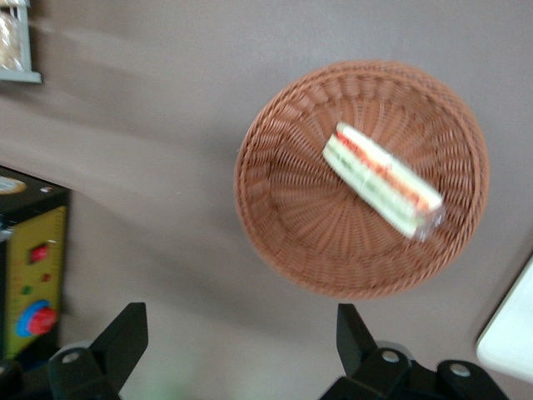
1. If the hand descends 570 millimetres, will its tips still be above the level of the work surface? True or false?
False
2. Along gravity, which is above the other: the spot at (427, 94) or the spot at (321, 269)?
The spot at (427, 94)
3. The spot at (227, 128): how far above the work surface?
0 millimetres
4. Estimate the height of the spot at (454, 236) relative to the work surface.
50 millimetres
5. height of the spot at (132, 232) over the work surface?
0 millimetres
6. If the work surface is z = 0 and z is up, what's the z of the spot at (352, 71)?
56 millimetres
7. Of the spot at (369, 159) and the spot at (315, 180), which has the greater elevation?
The spot at (369, 159)
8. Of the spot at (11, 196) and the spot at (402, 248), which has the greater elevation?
The spot at (11, 196)
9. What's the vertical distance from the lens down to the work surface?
436 millimetres
